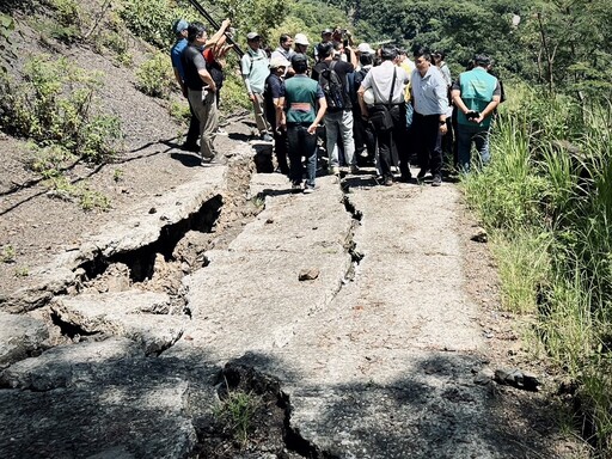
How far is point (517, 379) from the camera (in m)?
3.049
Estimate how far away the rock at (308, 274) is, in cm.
459.4
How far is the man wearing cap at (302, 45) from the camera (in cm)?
790.2
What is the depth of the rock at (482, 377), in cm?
310.7
